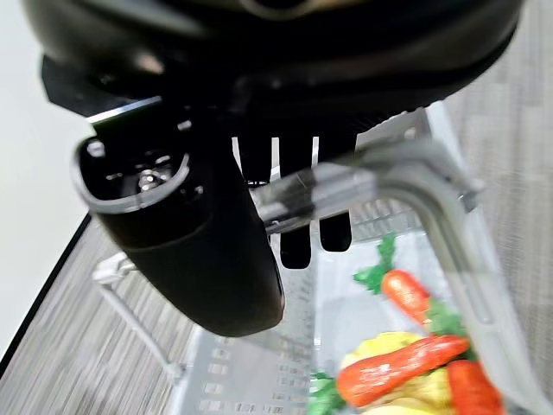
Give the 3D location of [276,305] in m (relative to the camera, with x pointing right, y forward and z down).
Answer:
(0.000, 0.084, 0.029)

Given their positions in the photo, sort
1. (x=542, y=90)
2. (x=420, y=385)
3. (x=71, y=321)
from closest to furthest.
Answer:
(x=420, y=385), (x=542, y=90), (x=71, y=321)

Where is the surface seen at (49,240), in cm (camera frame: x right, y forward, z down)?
(-133.8, 153.4, 14.9)

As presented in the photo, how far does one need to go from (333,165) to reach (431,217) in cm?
3.9

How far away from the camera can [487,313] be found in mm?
101

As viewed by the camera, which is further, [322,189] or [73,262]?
[73,262]

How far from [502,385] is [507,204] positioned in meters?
0.62

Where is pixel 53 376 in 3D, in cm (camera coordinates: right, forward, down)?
(-96.5, 111.0, 69.7)

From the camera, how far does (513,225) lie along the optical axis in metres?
0.56

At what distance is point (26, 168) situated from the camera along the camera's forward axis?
1454mm

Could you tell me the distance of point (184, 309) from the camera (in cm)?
7.1

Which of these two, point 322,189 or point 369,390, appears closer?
point 322,189

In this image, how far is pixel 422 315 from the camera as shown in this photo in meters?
0.33

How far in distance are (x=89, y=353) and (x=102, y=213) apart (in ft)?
4.49

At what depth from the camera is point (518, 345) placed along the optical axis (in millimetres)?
106

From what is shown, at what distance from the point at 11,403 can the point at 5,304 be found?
500 mm

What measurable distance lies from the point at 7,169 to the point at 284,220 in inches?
77.51

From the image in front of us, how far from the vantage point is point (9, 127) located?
4.577ft

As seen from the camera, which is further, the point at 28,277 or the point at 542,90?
the point at 28,277

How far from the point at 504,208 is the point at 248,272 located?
0.73 m

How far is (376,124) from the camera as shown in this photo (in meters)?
0.07

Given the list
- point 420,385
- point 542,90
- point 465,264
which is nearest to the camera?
point 465,264

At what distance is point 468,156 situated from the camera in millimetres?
683
